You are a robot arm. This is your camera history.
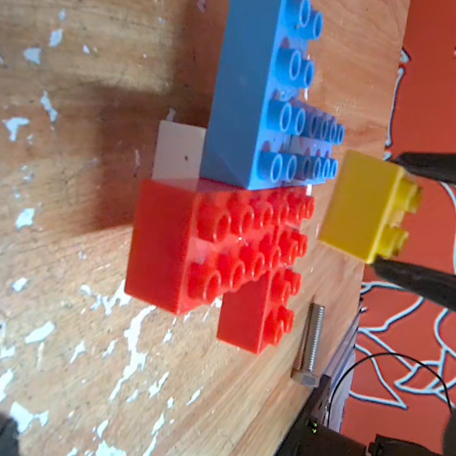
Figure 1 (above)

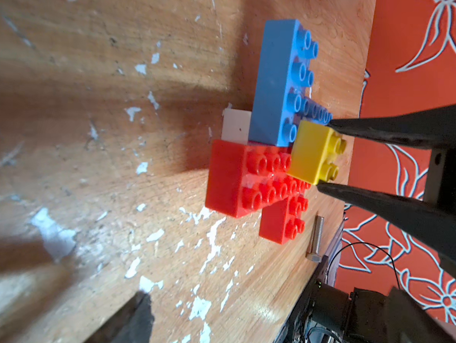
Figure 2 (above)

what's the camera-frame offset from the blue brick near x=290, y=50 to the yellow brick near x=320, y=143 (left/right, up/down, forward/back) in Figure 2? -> Right by 0.8 inches; down by 1.7 inches; forward by 0.6 inches
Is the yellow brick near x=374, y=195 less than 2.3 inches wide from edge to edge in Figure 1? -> Yes
